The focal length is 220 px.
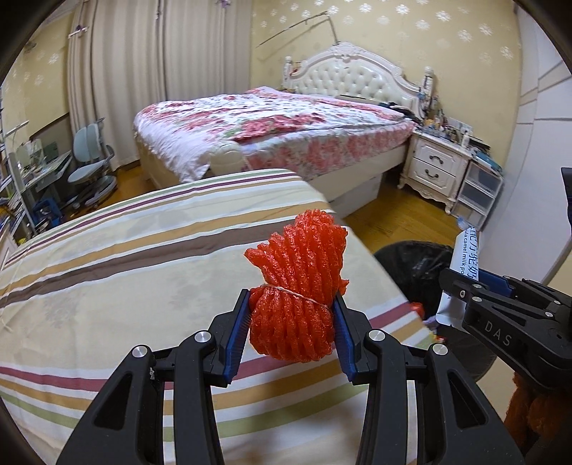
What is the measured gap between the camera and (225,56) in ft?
6.75

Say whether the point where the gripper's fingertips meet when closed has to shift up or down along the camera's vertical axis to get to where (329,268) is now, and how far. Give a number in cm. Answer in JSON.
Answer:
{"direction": "up", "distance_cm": 2.2}

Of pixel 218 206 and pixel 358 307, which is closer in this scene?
pixel 358 307

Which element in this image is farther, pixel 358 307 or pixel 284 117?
pixel 284 117

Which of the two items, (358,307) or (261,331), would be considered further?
(358,307)

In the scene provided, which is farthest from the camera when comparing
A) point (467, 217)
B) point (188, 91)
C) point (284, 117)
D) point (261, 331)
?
point (188, 91)

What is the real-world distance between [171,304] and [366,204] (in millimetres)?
1513

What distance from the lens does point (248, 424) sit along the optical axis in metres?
0.10

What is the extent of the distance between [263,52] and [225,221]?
3417 mm

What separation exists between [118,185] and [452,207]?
125.70 inches

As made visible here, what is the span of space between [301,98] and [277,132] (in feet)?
4.45

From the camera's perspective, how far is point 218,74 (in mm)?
2177

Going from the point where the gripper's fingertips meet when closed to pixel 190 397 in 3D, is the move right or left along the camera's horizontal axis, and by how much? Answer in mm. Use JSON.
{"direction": "left", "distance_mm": 27}

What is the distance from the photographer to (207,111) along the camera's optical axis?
1042mm

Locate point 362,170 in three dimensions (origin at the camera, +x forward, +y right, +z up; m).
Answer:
(1.140, 0.414, 0.393)

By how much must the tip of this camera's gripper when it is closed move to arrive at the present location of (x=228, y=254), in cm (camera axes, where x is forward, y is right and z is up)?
(9.0, -6.2, 2.1)

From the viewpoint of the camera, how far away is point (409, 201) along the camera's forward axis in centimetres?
157.7

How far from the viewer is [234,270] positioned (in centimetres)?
20.5

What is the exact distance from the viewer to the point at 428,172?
145.0 centimetres

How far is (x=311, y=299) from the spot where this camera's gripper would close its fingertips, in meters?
0.04

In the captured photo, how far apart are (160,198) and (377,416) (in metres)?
0.38

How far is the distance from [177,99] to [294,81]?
59.20 inches

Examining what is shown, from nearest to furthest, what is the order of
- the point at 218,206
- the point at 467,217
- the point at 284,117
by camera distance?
the point at 218,206
the point at 284,117
the point at 467,217

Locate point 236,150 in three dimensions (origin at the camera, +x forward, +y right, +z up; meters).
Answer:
(0.497, -0.128, 0.220)

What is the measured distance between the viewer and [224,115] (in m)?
0.85

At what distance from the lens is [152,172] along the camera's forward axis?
1.49 m

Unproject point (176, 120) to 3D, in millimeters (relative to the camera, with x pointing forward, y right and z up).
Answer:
(875, -566, 601)
